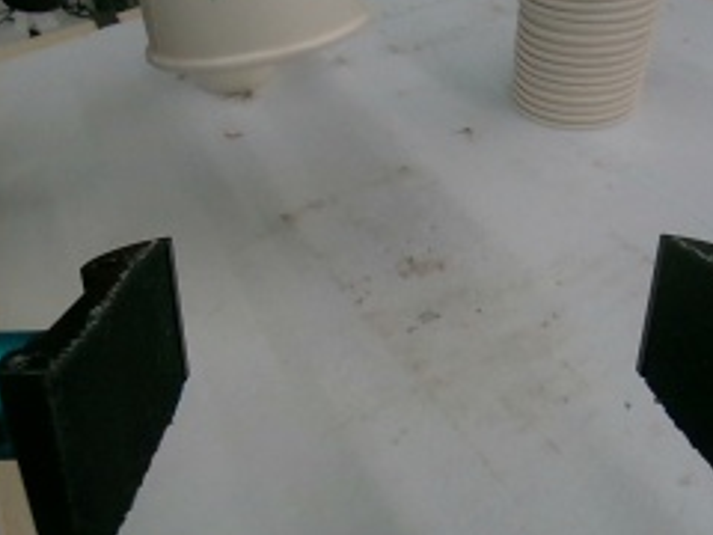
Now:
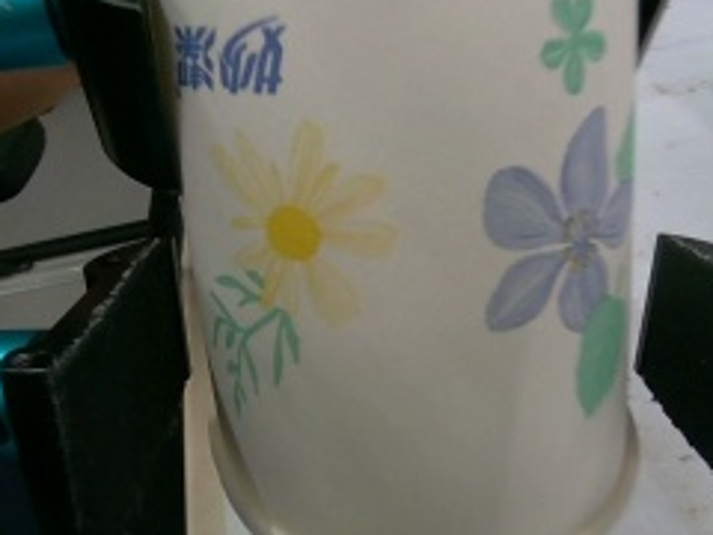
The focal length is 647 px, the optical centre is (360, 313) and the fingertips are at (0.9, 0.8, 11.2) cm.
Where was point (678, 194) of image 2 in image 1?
[406, 132]
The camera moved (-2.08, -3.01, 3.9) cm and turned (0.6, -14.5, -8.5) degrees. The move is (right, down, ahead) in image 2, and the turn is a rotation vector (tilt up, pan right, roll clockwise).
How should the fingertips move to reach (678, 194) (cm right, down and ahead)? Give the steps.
Match in image 1: (406, 132)
Lens distortion: small
Without the rotation = (406, 132) rotated by (-0.6, 14.5, 8.5) degrees = (604, 151)
Shift in x = 604 - 678 = -74 px
Pixels from centre = 604 - 360 = 244 px
Depth = (focal length · move right - pixels from centre · move ahead) / shift = (647 · (-2.08) - 244 · 3.9) / (-74) = (-1345.76 - 951.6) / (-74) = -2297.36 / (-74) = 31.0 cm
Right of the camera = (x - centre x) · depth / focal length = (678 - 360) · 31.0 / 647 = 15.2 cm
Down from the camera = (y - centre y) · depth / focal length = (194 - 313) · 31.0 / 647 = -5.7 cm
From the fingertips = (right, down, depth) - fingertips = (15.2, -5.7, 31.0) - (0.9, 0.8, 11.2) = (14.3, -6.5, 19.8) cm
Between the fingers? no
